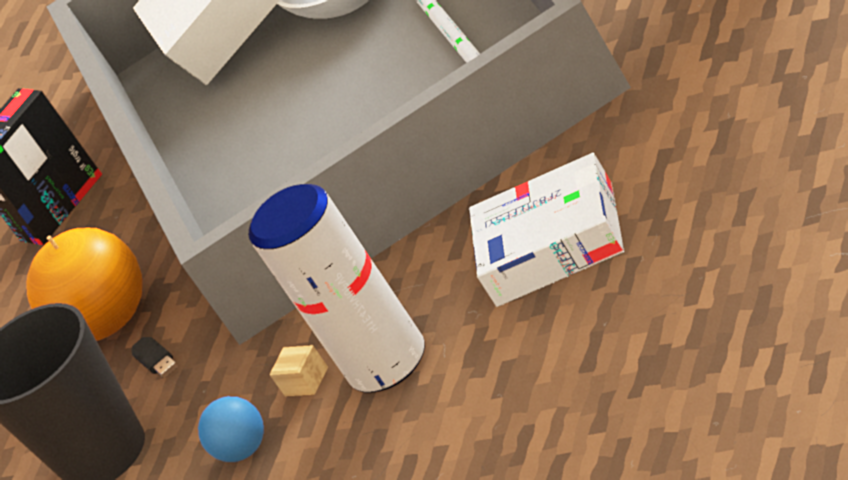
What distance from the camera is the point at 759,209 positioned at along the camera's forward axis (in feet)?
6.085

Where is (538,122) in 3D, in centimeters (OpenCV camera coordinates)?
(7.3, -7.5, 199.7)

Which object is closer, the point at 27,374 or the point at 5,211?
the point at 27,374

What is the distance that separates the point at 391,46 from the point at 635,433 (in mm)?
497

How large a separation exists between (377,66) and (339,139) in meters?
0.072

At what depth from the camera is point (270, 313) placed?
2.002 meters

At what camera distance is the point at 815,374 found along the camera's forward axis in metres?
1.727

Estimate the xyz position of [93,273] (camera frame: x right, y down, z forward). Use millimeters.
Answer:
(-215, 22, 2039)

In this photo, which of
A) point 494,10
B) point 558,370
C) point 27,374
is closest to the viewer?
point 558,370

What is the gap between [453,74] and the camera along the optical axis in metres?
1.973

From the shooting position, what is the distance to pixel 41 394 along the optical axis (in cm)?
190.3

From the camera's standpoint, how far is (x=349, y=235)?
1850 millimetres

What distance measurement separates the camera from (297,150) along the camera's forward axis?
2133 mm

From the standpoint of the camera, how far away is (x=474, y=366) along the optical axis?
73.82 inches

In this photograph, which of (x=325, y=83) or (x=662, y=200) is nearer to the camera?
(x=662, y=200)

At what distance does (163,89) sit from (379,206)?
0.341m

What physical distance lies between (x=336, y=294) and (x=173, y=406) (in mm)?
194
